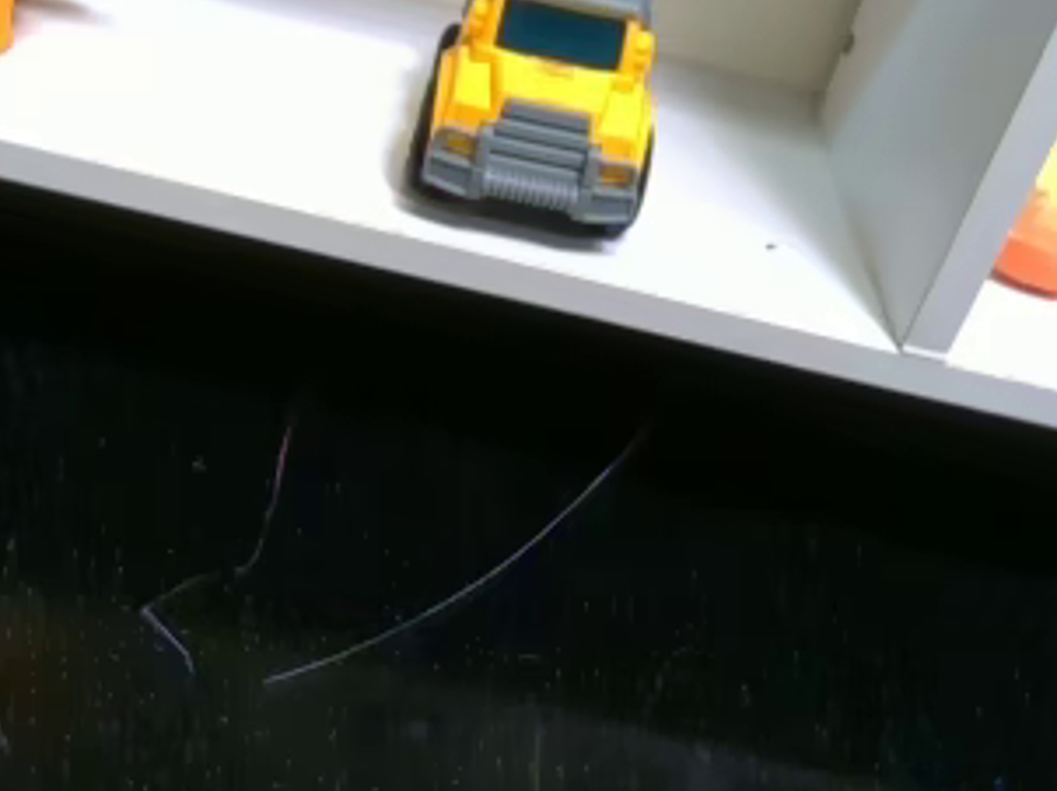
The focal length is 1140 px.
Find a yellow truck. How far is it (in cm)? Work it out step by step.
Location: (533, 138)
Opposite edges: (447, 37), (648, 83)
Span in the image = sqrt((648 - 447)**2 + (83 - 37)**2) = 206 px
Physical span ~ 5.4 cm
Depth = focal length * physical span / span in the image = 1140 * 5.4 / 206 = 29.9 cm
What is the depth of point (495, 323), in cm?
44.7
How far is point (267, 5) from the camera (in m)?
0.419
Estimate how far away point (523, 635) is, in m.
0.315
